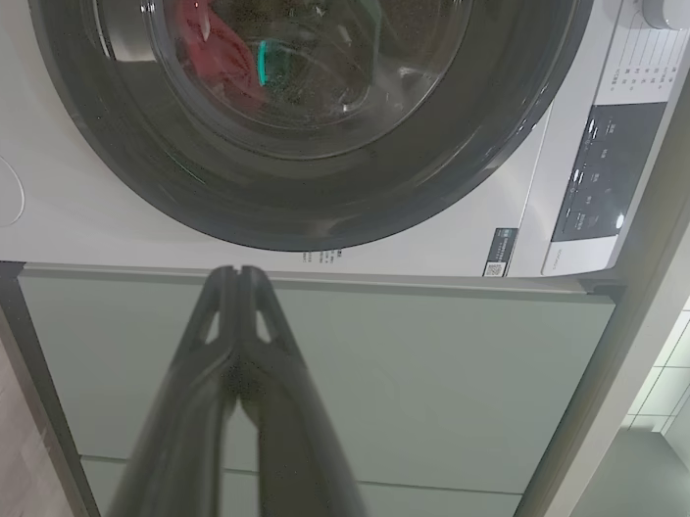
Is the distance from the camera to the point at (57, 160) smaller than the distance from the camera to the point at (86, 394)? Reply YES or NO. YES
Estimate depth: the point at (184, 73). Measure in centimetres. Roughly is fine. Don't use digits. fifty-one centimetres
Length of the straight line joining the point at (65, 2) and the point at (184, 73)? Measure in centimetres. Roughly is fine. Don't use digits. fourteen centimetres
